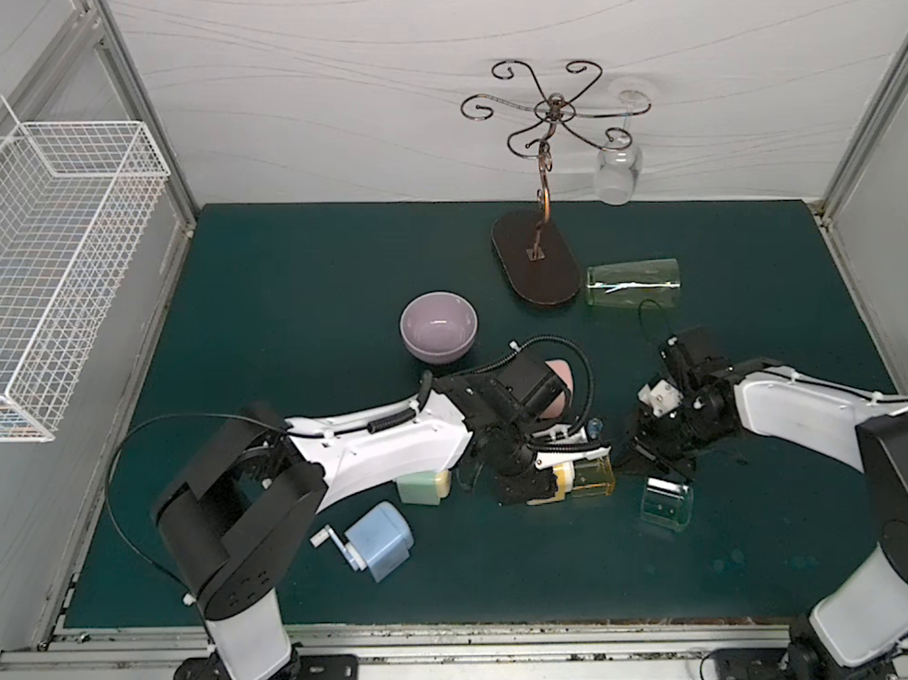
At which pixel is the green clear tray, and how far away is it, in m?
(666, 502), 0.896 m
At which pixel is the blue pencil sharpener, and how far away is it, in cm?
(379, 544), 78.1 cm
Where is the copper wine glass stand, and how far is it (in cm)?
(533, 246), 113.5 cm
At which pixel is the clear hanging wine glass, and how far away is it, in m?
(620, 168), 1.013 m
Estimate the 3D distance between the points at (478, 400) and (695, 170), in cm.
72.0
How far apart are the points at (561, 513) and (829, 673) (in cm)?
33.4
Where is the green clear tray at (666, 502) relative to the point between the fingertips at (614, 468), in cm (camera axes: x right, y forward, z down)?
6.6, -1.2, 4.2
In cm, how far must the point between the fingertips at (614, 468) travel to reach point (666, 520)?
9.0
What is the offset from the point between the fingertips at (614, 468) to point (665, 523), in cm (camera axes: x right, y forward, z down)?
5.9, -3.3, 6.2
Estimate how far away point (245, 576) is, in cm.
45.0
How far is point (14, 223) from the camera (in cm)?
76.5
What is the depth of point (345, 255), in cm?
118.9
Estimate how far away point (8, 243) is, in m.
0.754
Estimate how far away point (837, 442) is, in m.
0.568
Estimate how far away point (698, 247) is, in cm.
120.2
